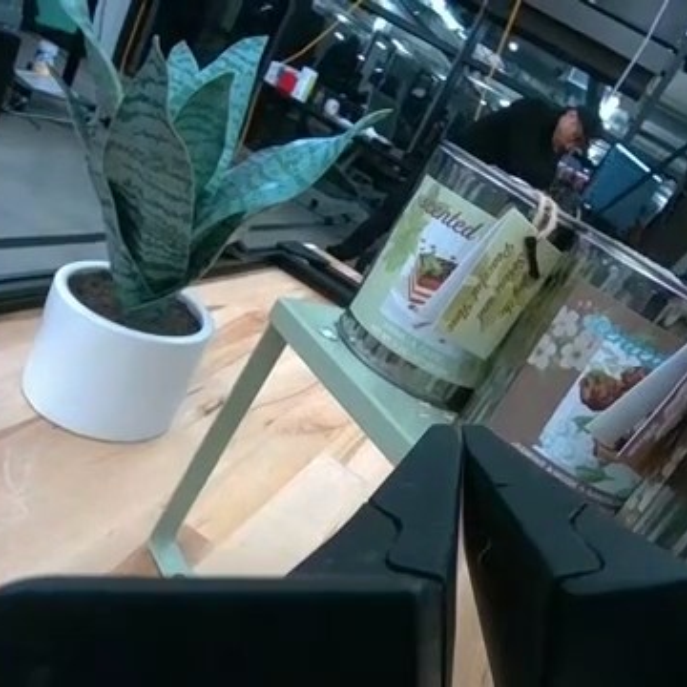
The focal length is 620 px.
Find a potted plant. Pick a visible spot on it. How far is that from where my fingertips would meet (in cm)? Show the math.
Where the fingertips would meet: pixel (462, 457), depth ≈ 11.0 cm
Potted plant: pixel (126, 331), depth ≈ 33.8 cm
Ahead = object depth − fingertip depth = 33.8 − 11.0 = 22.8 cm
Right of the fingertips ≈ -16.3 cm
Down from the fingertips ≈ -2.9 cm
Total distance = √(ahead² + right² + down²) = √(22.8² + (-16.3)² + (-2.9)²) = 28.2 cm
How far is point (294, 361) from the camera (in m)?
0.562
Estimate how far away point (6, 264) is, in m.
2.015
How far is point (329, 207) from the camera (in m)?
4.084
